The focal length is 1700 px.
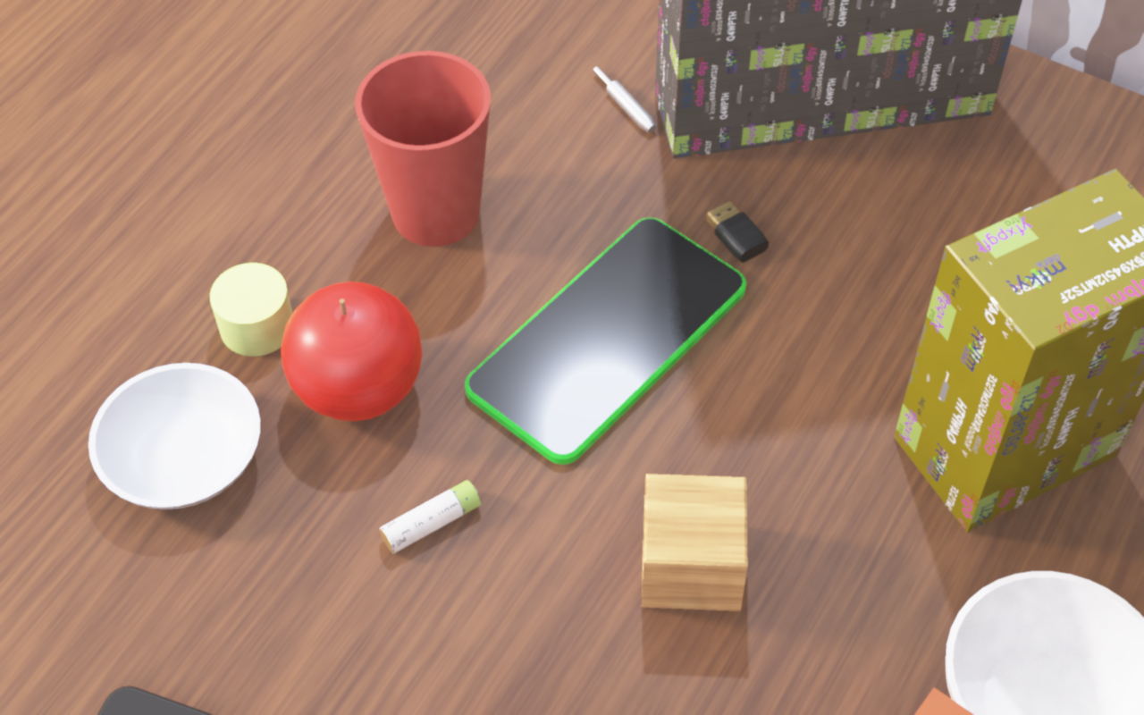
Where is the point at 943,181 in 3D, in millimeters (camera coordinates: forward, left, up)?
(971, -212, 100)

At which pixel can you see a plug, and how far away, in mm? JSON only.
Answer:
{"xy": [627, 102], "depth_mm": 997}

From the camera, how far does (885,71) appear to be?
95.2 cm

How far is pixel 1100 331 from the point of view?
2.399ft

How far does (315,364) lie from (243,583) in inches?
4.41

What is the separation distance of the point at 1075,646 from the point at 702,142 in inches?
13.90

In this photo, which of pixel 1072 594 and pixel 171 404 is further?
pixel 171 404

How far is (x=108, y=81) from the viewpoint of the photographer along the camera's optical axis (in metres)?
1.023

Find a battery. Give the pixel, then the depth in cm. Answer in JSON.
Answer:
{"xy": [430, 517], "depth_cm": 83.3}

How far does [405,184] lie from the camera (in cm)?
89.7

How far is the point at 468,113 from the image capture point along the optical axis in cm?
92.2

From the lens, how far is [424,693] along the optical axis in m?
0.794

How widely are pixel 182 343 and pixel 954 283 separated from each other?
411 millimetres

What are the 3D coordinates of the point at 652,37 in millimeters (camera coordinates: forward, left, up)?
(1040, -49, 196)

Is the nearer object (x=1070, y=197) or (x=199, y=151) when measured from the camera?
(x=1070, y=197)

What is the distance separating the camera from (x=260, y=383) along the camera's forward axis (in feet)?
2.938

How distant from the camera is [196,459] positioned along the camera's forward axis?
0.864 m

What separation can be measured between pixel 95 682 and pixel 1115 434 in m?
0.507

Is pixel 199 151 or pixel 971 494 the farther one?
pixel 199 151
